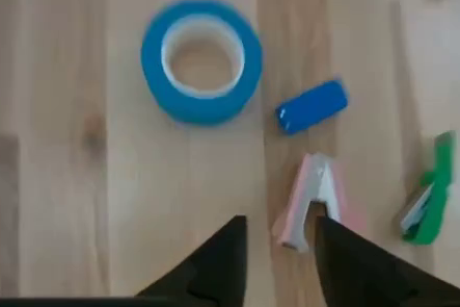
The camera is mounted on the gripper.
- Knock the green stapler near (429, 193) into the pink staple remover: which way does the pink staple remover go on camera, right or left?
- Left
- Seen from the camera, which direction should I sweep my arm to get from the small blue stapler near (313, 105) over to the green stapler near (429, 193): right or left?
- Right
